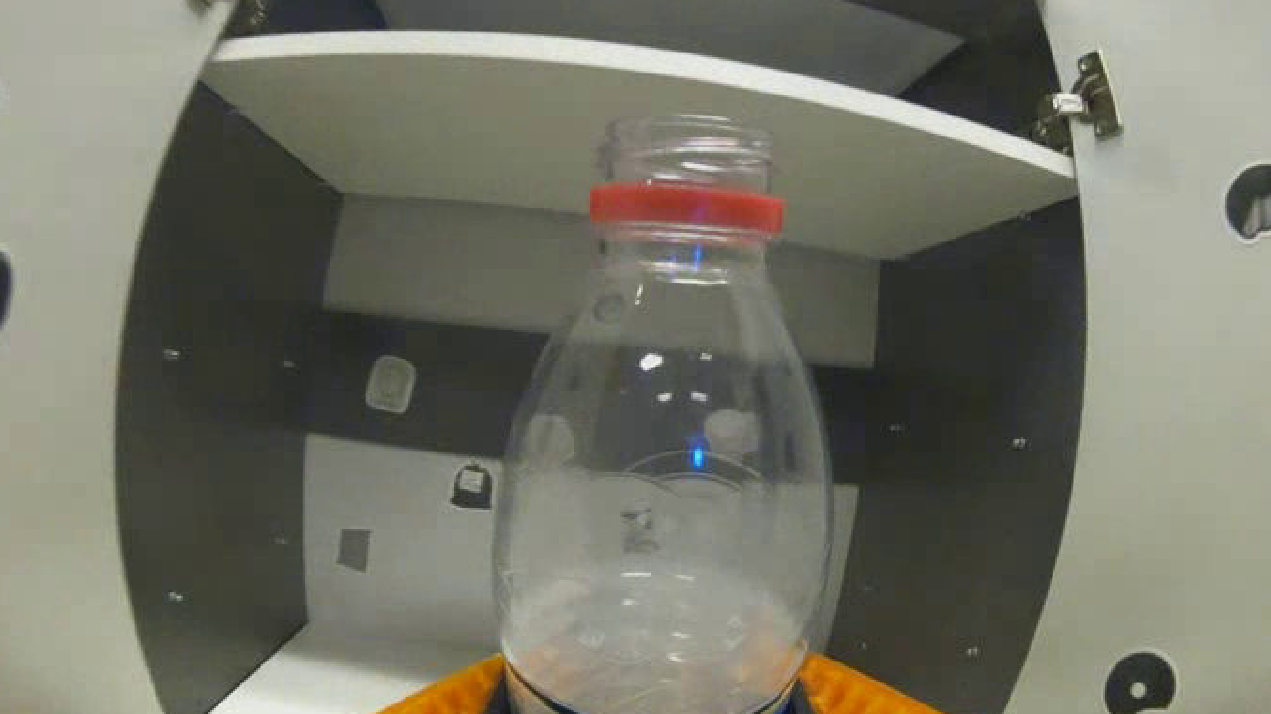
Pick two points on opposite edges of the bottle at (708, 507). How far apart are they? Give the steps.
Real size ≈ 5.7 cm
Opposite edges: (499, 507), (831, 507)
Size in pixels = 831 - 499 = 332 px
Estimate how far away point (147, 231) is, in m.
0.212
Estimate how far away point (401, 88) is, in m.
0.287
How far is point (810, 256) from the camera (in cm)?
52.7
